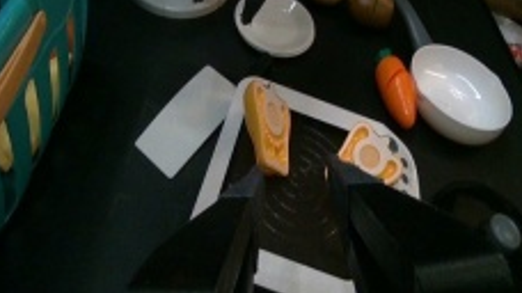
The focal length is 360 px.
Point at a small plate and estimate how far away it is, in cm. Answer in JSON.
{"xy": [282, 28], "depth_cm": 47.4}
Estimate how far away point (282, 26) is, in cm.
47.7
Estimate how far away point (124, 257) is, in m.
0.279
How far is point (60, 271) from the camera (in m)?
0.267
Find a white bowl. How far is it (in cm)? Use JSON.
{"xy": [463, 99], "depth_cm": 46.2}
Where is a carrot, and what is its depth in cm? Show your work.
Location: (397, 88)
Edge pixels: (380, 94), (412, 83)
Size in the image = sqrt((412 - 380)**2 + (94 - 83)**2) = 34 px
Real size ~ 3.8 cm
Depth = focal length * real size / size in the image = 360 * 3.8 / 34 = 40.2 cm
